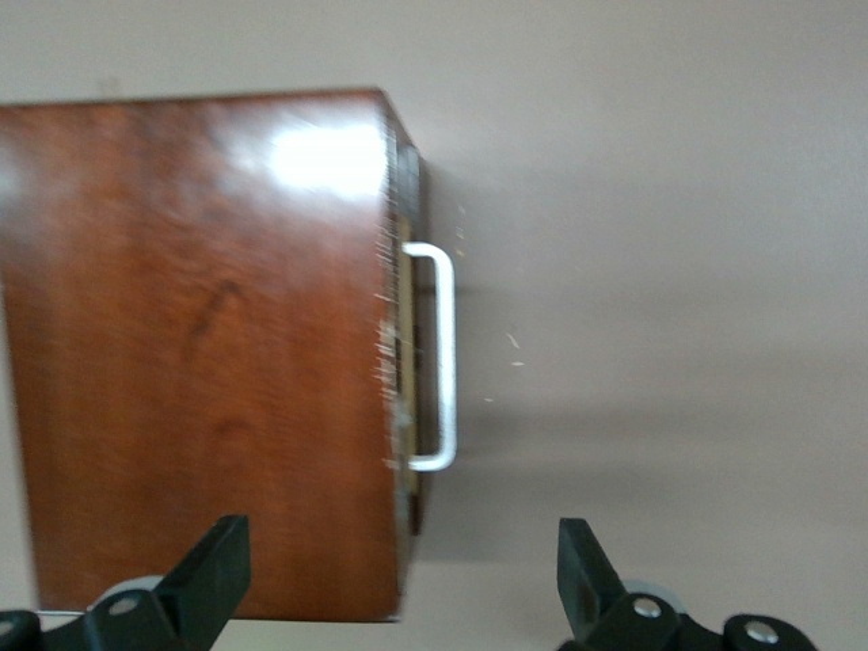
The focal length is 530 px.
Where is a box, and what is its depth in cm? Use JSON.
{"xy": [202, 338], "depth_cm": 33.4}
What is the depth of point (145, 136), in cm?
32.1
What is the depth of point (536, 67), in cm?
49.7
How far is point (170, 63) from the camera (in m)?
0.52
